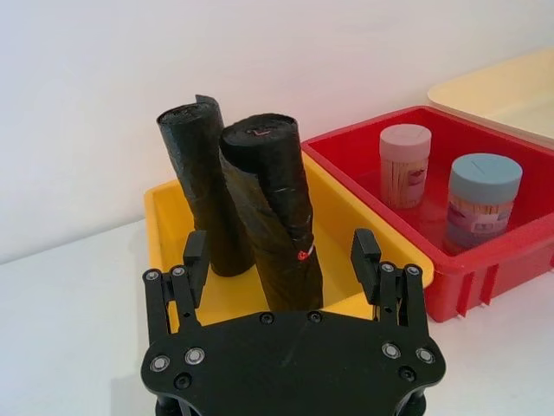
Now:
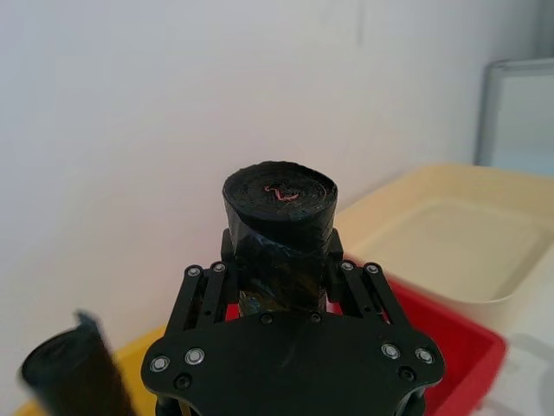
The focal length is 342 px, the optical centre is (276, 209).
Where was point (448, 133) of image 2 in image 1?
out of view
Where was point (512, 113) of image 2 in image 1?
out of view
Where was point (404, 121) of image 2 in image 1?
out of view
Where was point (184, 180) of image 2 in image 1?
[267, 39]
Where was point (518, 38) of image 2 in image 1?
out of view
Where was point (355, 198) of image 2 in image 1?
[442, 83]
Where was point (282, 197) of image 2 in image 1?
moved
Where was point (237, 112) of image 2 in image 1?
out of view
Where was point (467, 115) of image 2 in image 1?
out of view
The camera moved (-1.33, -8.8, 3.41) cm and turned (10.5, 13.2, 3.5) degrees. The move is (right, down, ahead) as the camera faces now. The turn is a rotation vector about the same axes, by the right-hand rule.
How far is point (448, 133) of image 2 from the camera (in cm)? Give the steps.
Same point in image 1: out of view, so can't triangulate
Estimated depth ≈ 71.7 cm
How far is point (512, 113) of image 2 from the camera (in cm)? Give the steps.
Same point in image 1: out of view, so can't triangulate
Estimated depth ≈ 84.4 cm
